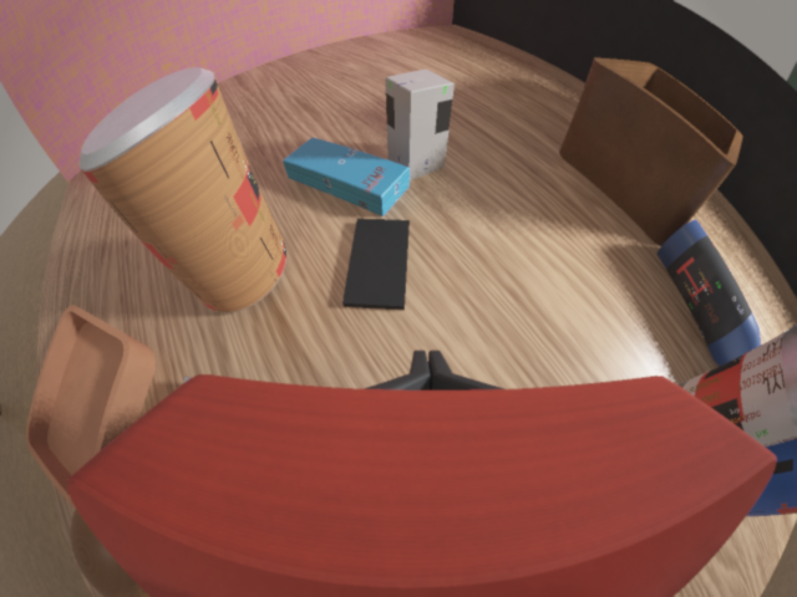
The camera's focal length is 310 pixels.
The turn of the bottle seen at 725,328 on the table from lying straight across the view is 72°.
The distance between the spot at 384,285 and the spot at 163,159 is 124 mm.
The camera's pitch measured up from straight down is 28°.
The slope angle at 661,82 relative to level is 90°.
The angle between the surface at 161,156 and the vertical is 0°.
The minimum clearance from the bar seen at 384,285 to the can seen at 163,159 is 39 mm.
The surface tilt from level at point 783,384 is 89°.
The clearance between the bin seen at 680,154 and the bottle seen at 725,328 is 5 mm.
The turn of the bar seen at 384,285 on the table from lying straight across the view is 87°.
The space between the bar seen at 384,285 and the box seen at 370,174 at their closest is 6 mm.
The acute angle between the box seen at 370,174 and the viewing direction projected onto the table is 58°.
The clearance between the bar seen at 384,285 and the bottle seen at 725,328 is 187 mm.
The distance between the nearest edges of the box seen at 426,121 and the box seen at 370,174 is 5 mm.
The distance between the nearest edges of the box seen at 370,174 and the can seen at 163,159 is 46 mm.
